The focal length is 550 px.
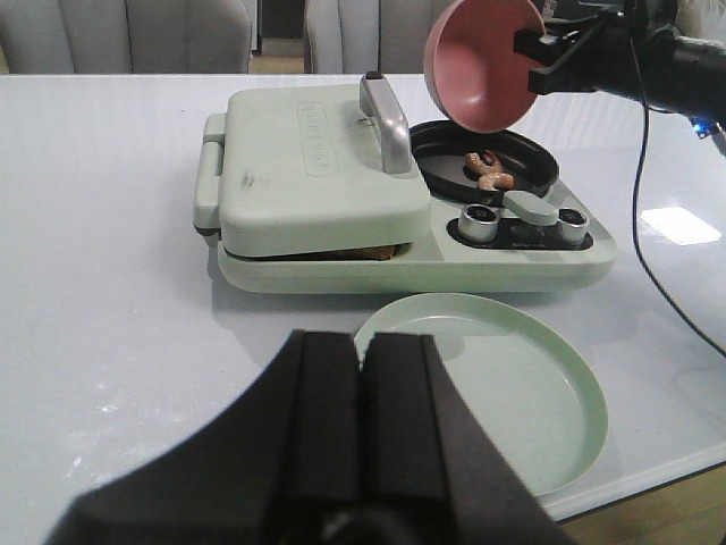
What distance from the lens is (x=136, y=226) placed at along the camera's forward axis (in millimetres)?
535

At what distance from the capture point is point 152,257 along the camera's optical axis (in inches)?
19.62

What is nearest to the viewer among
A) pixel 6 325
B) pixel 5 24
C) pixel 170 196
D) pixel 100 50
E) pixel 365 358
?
pixel 365 358

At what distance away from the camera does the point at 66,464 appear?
13.00 inches

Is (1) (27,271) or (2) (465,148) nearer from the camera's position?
(1) (27,271)

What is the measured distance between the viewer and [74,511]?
61 mm

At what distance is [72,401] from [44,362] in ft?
0.14

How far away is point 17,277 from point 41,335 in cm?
7.7

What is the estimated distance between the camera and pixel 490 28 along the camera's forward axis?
55.5cm

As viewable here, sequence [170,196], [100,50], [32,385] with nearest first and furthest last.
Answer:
[32,385], [170,196], [100,50]

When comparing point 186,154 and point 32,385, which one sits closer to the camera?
point 32,385

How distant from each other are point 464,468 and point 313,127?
17.93 inches

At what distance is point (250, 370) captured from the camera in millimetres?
403

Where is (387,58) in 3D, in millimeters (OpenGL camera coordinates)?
(59, 479, -1415)

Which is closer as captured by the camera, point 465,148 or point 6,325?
point 6,325

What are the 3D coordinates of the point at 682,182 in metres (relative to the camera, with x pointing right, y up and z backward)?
(0.433, 0.089, -0.763)

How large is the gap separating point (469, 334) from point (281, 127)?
0.25 metres

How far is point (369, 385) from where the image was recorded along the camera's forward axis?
0.318 feet

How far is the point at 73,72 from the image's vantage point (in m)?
1.16

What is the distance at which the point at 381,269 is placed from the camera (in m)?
0.43

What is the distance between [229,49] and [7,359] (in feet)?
3.09

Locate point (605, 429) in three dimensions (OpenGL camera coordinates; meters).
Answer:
(0.162, -0.122, -0.376)

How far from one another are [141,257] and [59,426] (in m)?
0.18
